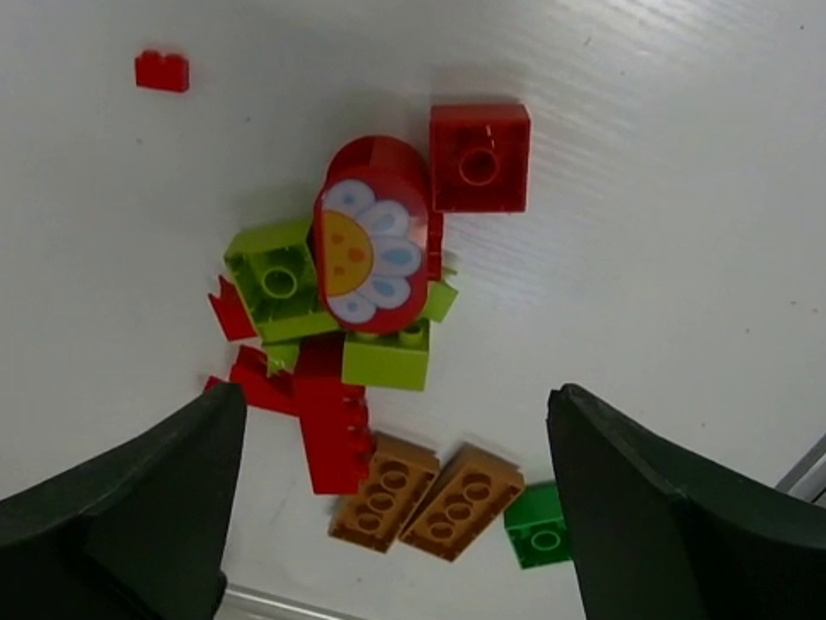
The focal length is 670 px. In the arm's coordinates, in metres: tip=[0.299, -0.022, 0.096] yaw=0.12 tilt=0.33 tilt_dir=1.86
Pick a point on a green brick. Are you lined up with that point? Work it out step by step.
Green brick: at (537, 530)
Going straight down, the gripper lands at: (411, 235)
Error right in the picture ≈ 0.059 m
Error up in the picture ≈ -0.155 m
Picture right, in the arm's axes = (cos(yaw), sin(yaw)) = (cos(0.12), sin(0.12)) = (0.993, 0.120)
Picture up, in the arm's axes = (-sin(yaw), cos(yaw)) = (-0.120, 0.993)
Move = error right × picture right + error up × picture up = 0.059 × (0.993, 0.120) + (-0.155) × (-0.120, 0.993) = (0.077, -0.147) m
Target = tip + move = (0.299, -0.022) + (0.077, -0.147) = (0.376, -0.169) m
Distance to move = √(0.077² + (-0.147)²) = 0.166 m
Lined up (within 0.02 m)? 0.166 ≥ 0.02, so no
